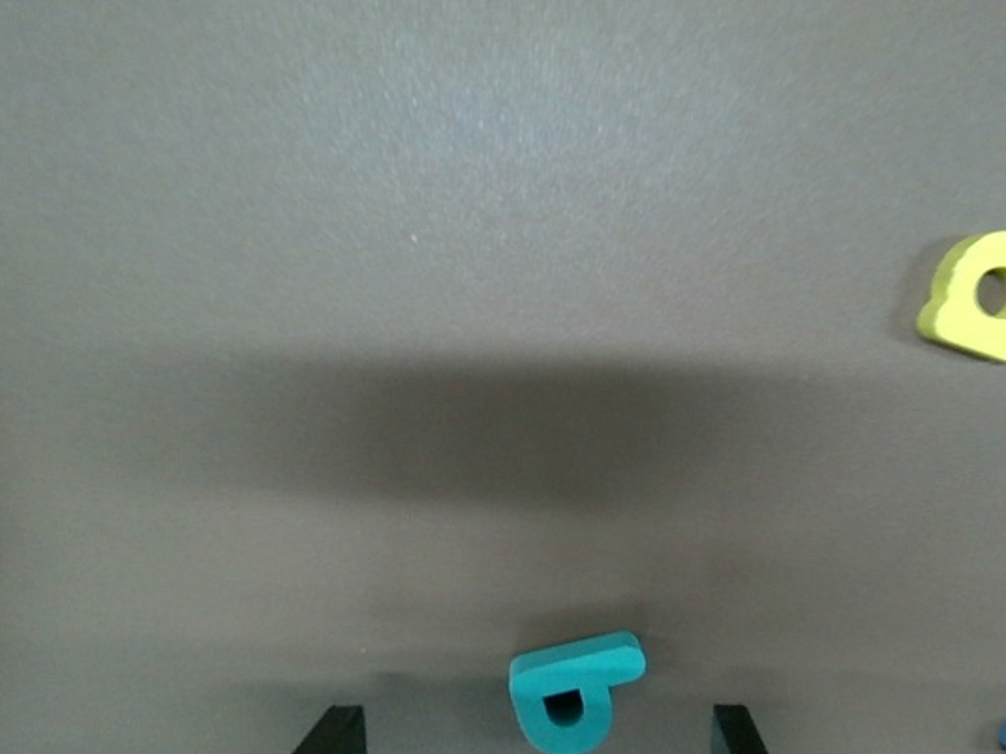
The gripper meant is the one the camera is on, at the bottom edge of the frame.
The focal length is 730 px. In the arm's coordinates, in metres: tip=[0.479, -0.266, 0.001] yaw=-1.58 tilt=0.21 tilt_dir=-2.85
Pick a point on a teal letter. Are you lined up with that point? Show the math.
Teal letter: at (577, 694)
Where the gripper would land: (538, 731)
Offset right in the picture ≈ 0.010 m
Offset up in the picture ≈ 0.004 m
Picture right, in the arm's axes = (cos(yaw), sin(yaw)) = (cos(-1.58), sin(-1.58)) = (-0.009, -1.000)
Picture up, in the arm's axes = (-sin(yaw), cos(yaw)) = (1.000, -0.009)
Move = offset right × picture right + offset up × picture up = 0.010 × (-0.009, -1.000) + 0.004 × (1.000, -0.009) = (0.004, -0.010) m
New position = tip + move = (0.479, -0.266) + (0.004, -0.010) = (0.483, -0.276) m
Distance to move = √(0.004² + (-0.010)²) = 0.011 m
Lined up (within 0.02 m)? 0.011 < 0.02, so yes
